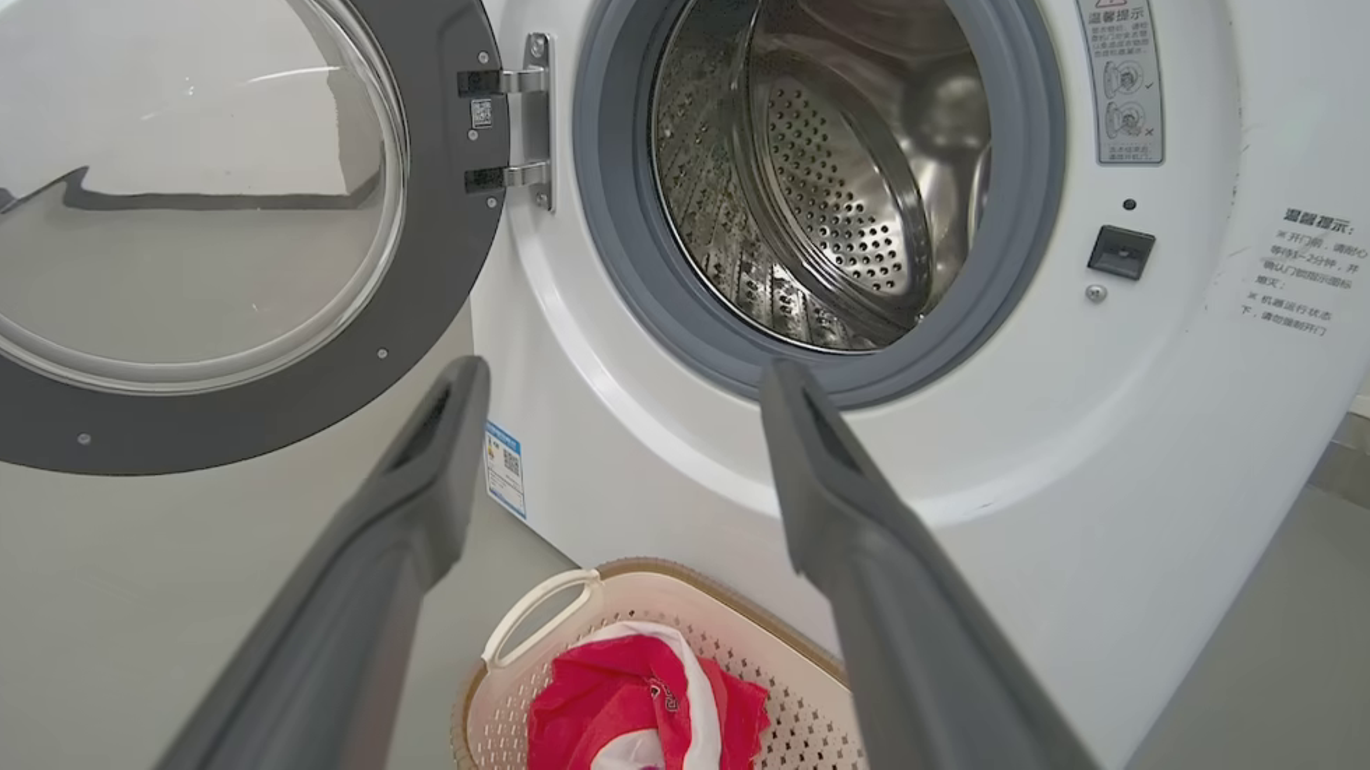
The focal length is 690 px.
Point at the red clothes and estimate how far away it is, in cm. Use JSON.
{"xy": [638, 707], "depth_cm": 50.9}
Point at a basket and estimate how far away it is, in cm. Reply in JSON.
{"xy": [573, 616], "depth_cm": 56.2}
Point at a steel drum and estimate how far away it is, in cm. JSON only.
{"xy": [826, 143], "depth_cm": 80.3}
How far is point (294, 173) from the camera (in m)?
0.475
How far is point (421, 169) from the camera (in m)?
0.526
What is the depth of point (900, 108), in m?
0.728
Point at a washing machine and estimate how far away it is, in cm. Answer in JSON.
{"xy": [1246, 112], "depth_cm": 26.0}
